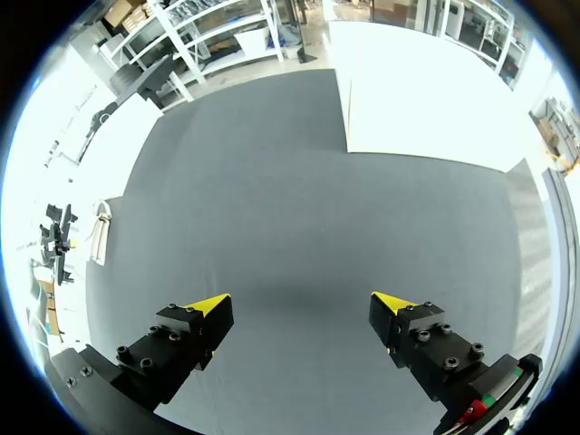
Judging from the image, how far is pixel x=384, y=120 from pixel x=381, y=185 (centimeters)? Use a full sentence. The segment joining pixel x=384, y=120 and pixel x=381, y=185 has a length of 9.2 centimeters.
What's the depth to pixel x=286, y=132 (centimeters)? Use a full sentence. Looking through the camera, pixel x=286, y=132 is about 30.9 centimeters away.
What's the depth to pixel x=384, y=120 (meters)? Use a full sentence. Seen from the camera, pixel x=384, y=120 lies at a depth of 0.209 meters.
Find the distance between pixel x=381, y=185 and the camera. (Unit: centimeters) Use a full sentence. Looking through the camera, pixel x=381, y=185 is about 25.2 centimeters away.
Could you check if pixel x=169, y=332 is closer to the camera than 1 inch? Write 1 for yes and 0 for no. 0
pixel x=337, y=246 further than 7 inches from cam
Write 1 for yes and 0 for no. 1
